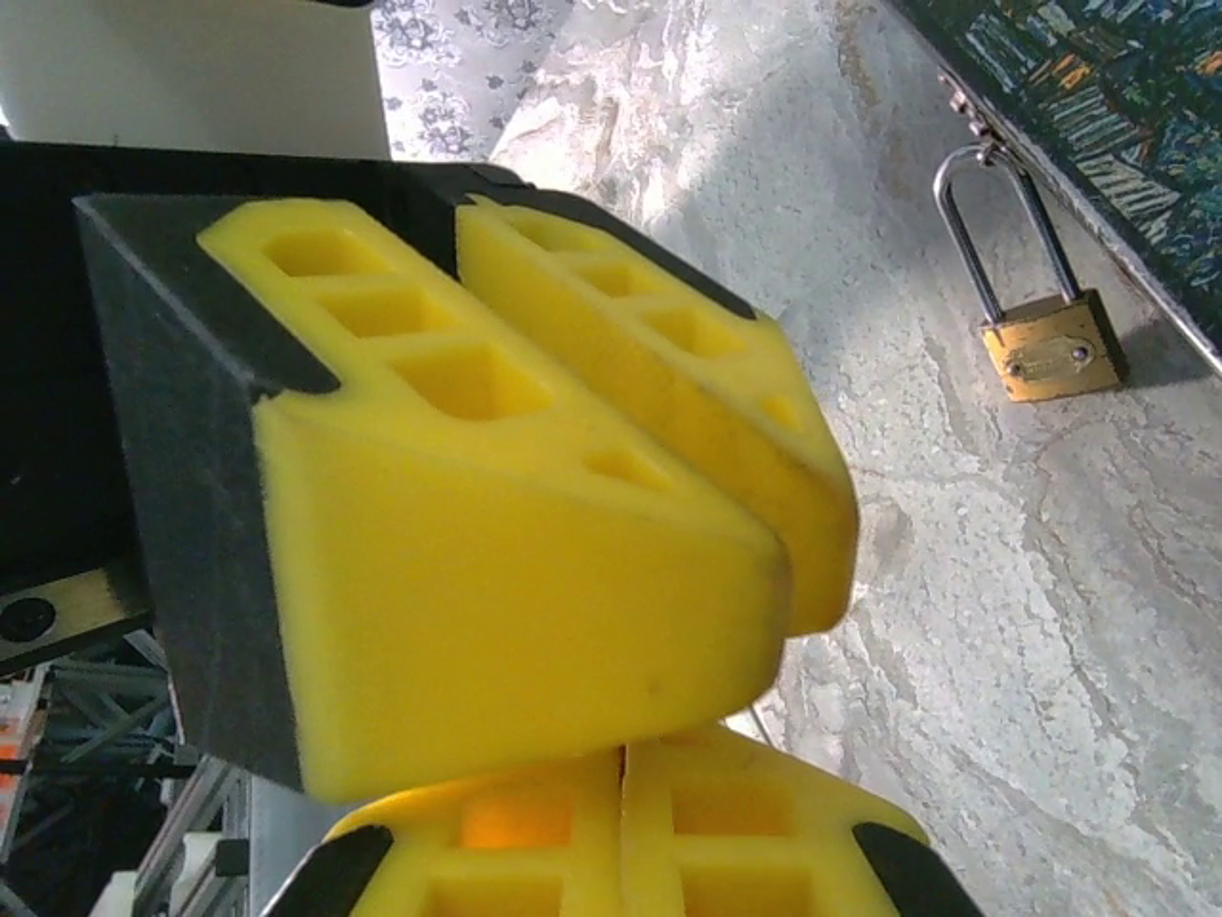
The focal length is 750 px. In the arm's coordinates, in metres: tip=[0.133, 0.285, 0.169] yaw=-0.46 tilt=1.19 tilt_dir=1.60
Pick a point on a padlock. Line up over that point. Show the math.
Padlock: pixel (1054, 344)
Spot straight below the gripper: (622, 741)
Offset right in the image ≈ 0.031 m
Offset up in the image ≈ 0.108 m
Image right, in the arm's axes = (cos(yaw), sin(yaw)) = (cos(-0.46), sin(-0.46)) = (0.896, -0.444)
Image up, in the arm's axes = (-sin(yaw), cos(yaw)) = (0.444, 0.896)
Move = offset right × image right + offset up × image up = 0.031 × (0.896, -0.444) + 0.108 × (0.444, 0.896) = (0.076, 0.083) m
Goal = tip + move = (0.133, 0.285) + (0.076, 0.083) = (0.209, 0.368) m
Length of the move = √(0.076² + 0.083²) = 0.113 m
Lined up to begin with (within 0.02 m)? 0.113 ≥ 0.02, so no
